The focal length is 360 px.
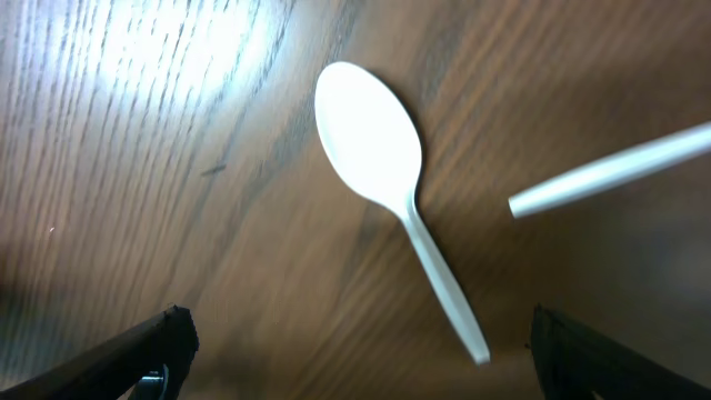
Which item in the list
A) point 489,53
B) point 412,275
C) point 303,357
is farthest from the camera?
point 303,357

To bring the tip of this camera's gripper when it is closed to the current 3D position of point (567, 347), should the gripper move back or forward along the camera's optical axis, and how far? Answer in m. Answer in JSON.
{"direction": "back", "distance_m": 0.019}

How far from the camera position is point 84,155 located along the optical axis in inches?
6.82

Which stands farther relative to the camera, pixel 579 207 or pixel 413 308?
pixel 413 308

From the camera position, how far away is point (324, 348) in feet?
0.662

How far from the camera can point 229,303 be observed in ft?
0.645

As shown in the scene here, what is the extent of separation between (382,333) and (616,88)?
157 millimetres

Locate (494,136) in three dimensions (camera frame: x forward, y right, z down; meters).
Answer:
(0.155, 0.059, -0.028)

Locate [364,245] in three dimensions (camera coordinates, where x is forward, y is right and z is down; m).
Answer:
(0.178, 0.003, 0.022)

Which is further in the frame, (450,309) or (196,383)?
(196,383)

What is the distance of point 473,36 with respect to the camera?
0.467 feet

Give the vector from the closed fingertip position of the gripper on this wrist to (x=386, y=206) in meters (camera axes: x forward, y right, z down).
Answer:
(0.074, 0.014, -0.031)

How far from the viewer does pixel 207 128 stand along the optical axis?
0.164 metres

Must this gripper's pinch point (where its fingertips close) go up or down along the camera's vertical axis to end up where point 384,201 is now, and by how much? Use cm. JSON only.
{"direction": "up", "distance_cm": 3.3}

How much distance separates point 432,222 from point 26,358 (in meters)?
0.261

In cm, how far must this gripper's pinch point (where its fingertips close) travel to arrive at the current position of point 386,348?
11.5

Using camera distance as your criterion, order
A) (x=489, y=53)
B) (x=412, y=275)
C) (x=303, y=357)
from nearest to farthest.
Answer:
(x=489, y=53)
(x=412, y=275)
(x=303, y=357)

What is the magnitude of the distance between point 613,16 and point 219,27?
0.512ft

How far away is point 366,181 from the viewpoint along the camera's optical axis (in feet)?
0.541

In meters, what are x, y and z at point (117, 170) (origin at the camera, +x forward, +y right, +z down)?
(0.175, -0.118, -0.015)

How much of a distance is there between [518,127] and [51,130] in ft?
0.705

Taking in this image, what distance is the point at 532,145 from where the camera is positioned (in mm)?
155

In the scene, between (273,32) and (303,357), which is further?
(303,357)

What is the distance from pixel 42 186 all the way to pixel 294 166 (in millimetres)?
131

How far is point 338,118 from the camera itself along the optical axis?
0.511ft

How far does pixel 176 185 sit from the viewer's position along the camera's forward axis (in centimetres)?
17.5

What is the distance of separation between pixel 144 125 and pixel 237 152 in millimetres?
45
